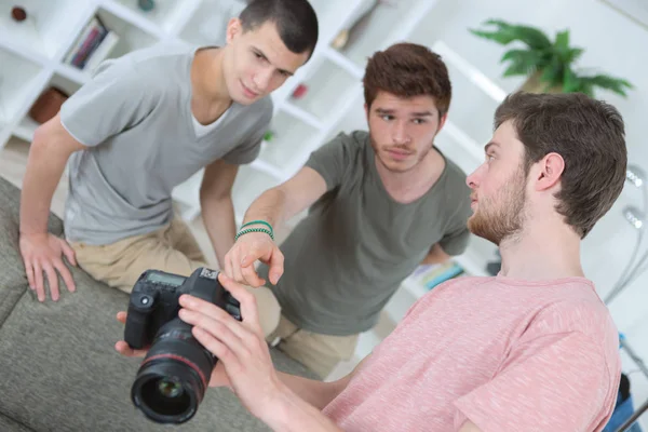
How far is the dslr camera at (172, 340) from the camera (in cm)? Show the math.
Edge pixels: (176, 274), (176, 425)
True size ≈ 20.0 cm
Apparent size = 425 − 274 = 151 px
Focal length ≈ 590 px
Depth = focal length × true size ÷ apparent size = 590 × 20.0 ÷ 151 = 78.1 cm
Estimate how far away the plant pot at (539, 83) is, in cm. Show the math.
Edge pixels: (517, 90), (562, 91)
True size ≈ 21.4 cm
Apparent size = √((562 − 517)² + (91 − 90)²) = 45 px
Depth = focal length × true size ÷ apparent size = 590 × 21.4 ÷ 45 = 280.6 cm
